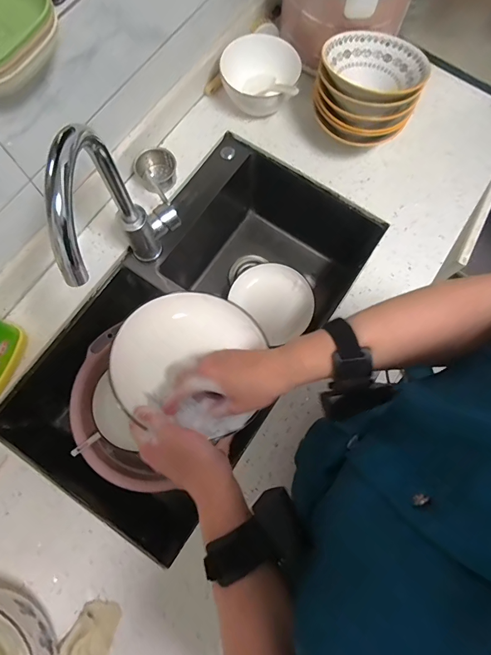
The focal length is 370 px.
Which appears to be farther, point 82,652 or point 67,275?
point 82,652

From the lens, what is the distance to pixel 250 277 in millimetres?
828

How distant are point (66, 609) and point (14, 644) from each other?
6.5 cm

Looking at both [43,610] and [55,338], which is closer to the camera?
[43,610]

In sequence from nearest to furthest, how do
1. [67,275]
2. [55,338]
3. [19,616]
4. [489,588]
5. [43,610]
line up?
[489,588] < [67,275] < [19,616] < [43,610] < [55,338]

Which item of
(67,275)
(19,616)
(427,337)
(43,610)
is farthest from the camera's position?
(43,610)

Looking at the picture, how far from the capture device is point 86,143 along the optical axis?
41.0 centimetres

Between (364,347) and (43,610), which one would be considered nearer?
(364,347)

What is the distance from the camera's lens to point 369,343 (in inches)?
13.56

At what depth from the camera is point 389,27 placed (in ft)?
2.32

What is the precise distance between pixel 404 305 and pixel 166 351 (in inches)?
10.77

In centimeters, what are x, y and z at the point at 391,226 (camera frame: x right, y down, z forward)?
(27.1, -18.6, 68.7)

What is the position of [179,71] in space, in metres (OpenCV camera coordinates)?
(-0.125, -0.488, 0.705)

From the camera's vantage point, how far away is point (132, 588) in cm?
52.7

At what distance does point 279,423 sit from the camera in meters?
0.59

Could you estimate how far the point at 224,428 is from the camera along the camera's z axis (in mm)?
404

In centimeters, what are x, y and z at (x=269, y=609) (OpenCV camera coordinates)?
(2.1, 24.0, 31.6)

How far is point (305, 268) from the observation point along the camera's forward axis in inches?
37.29

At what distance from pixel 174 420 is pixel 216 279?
0.58m

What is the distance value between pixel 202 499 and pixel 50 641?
357 mm

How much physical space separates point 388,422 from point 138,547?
44.4cm

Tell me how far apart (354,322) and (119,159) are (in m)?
0.55

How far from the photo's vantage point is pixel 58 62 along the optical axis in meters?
0.47
